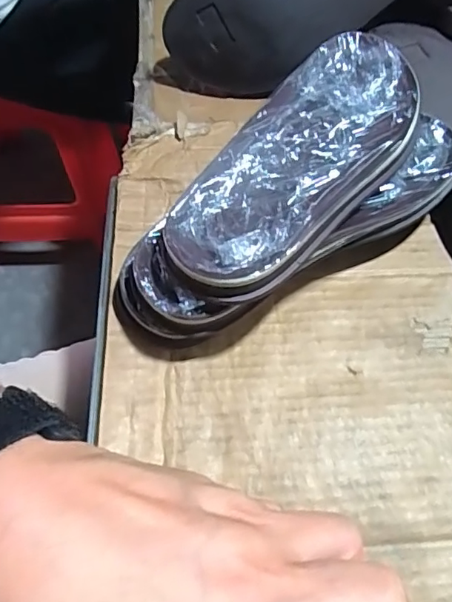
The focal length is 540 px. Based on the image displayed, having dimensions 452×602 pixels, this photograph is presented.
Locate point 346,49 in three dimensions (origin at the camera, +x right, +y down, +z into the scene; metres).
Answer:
(0.078, -0.164, 0.330)

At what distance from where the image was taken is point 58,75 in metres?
0.718

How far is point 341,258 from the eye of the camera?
12.65 inches

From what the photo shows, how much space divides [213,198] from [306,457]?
5.42 inches

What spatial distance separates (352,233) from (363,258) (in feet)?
0.144

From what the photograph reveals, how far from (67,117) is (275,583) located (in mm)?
817

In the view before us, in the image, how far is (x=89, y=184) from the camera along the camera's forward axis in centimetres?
98.4

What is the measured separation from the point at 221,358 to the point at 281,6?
0.236 meters

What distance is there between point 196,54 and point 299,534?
0.302 m

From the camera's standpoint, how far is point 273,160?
0.283 metres

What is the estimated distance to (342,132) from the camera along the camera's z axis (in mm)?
290

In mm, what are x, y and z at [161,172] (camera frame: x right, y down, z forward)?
(-42, -84, 345)

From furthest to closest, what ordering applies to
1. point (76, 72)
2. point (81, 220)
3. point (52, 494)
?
point (81, 220), point (76, 72), point (52, 494)

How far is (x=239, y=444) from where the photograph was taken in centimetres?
28.3

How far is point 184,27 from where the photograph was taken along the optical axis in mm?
352

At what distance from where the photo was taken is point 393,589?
0.563 feet

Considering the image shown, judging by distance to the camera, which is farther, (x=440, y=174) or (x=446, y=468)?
(x=440, y=174)

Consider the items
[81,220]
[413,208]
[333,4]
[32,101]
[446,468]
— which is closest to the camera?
[446,468]

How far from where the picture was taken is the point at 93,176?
96.5 centimetres

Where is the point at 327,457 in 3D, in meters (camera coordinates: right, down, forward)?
(0.051, 0.077, 0.276)

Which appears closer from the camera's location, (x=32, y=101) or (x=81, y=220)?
(x=32, y=101)

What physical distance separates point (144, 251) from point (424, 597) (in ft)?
0.678

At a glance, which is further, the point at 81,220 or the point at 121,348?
the point at 81,220
